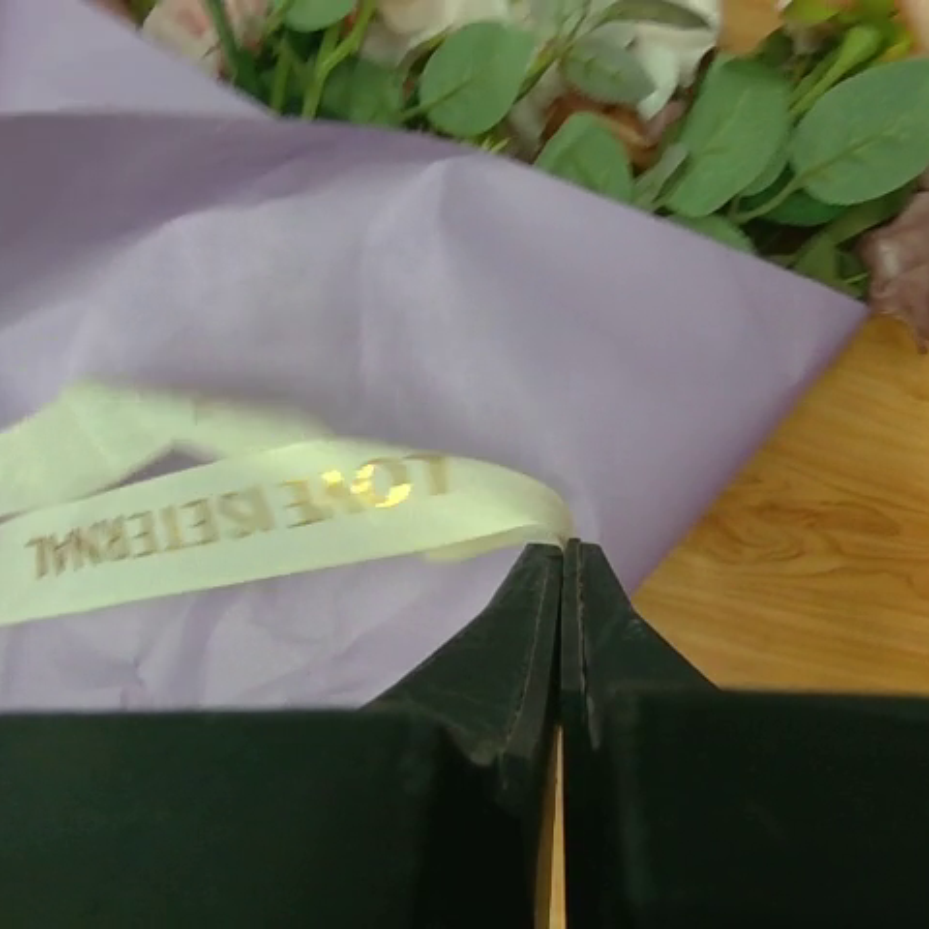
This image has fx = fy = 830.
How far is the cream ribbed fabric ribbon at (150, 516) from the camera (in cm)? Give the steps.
Physical size ≈ 5.3 cm
Edges: (131, 387), (162, 595)
Size in the image = √((162 − 131)² + (595 − 387)²) = 210 px
Distance from the camera = focal length × physical size / size in the image = 830 × 5.3 / 210 = 20.9 cm
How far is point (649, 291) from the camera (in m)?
0.22
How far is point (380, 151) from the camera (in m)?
0.20
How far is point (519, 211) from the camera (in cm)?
20.7
